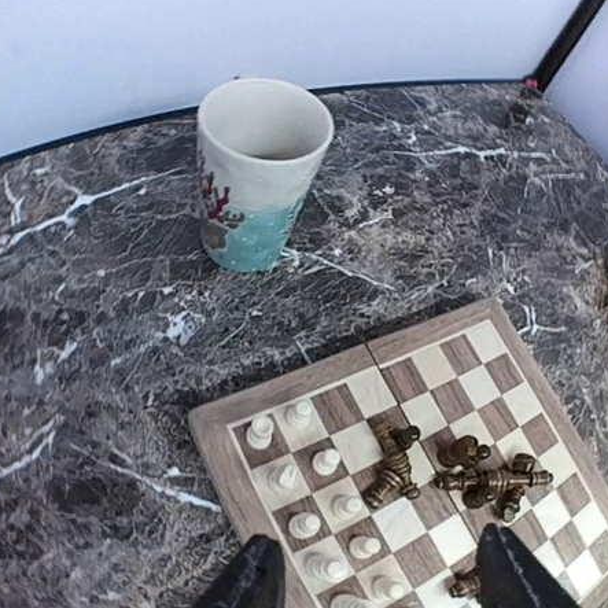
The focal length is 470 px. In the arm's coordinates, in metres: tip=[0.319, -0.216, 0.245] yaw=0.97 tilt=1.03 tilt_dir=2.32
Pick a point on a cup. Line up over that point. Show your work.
Cup: pixel (265, 133)
Going straight down, the gripper lands at: (266, 563)
Error right in the picture ≈ -0.042 m
Error up in the picture ≈ 0.293 m
Picture right, in the arm's axes = (cos(yaw), sin(yaw)) = (cos(0.97), sin(0.97)) = (0.565, 0.825)
Picture up, in the arm's axes = (-sin(yaw), cos(yaw)) = (-0.825, 0.565)
Move = error right · picture right + error up · picture up = -0.042 · (0.565, 0.825) + 0.293 · (-0.825, 0.565) = (-0.265, 0.131) m
Goal = tip + move = (0.319, -0.216) + (-0.265, 0.131) = (0.054, -0.085) m
Distance to move = √((-0.265)² + 0.131²) = 0.296 m
Lined up before moving (within 0.02 m)? 0.296 ≥ 0.02, so no
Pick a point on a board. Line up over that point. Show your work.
Board: pixel (454, 376)
Going straight down, the gripper lands at: (266, 563)
Error right in the picture ≈ 0.137 m
Error up in the picture ≈ 0.146 m
Picture right, in the arm's axes = (cos(yaw), sin(yaw)) = (cos(0.97), sin(0.97)) = (0.565, 0.825)
Picture up, in the arm's axes = (-sin(yaw), cos(yaw)) = (-0.825, 0.565)
Move = error right · picture right + error up · picture up = 0.137 · (0.565, 0.825) + 0.146 · (-0.825, 0.565) = (-0.043, 0.196) m
Goal = tip + move = (0.319, -0.216) + (-0.043, 0.196) = (0.276, -0.020) m
Distance to move = √((-0.043)² + 0.196²) = 0.201 m
Lined up before moving (within 0.02 m)? 0.201 ≥ 0.02, so no
